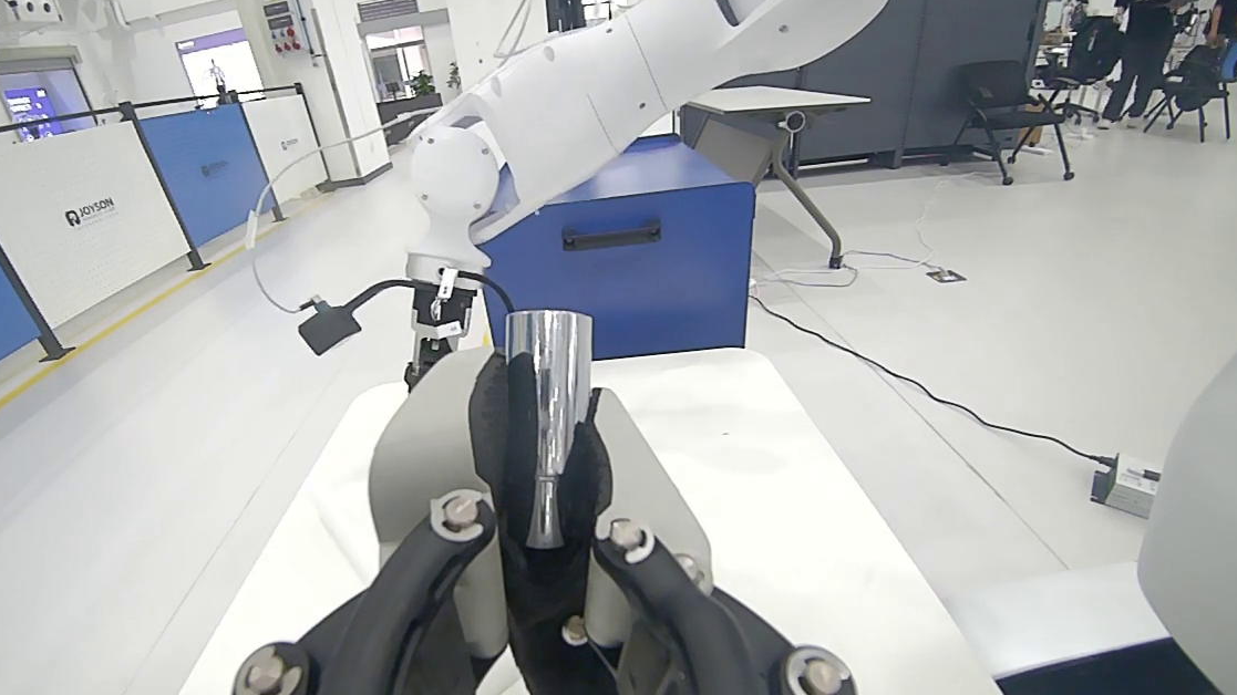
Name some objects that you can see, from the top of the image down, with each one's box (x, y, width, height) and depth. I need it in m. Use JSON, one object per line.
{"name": "black chair", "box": [1042, 17, 82, 107], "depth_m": 3.612}
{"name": "black chair", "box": [953, 61, 121, 125], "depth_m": 3.376}
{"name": "white folding table", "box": [690, 86, 180, 183], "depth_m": 2.421}
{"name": "white barrier panel", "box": [243, 94, 84, 109], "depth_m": 4.846}
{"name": "blue barrier panel", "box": [141, 104, 127, 142], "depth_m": 4.025}
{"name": "blue box", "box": [482, 136, 273, 224], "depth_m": 0.765}

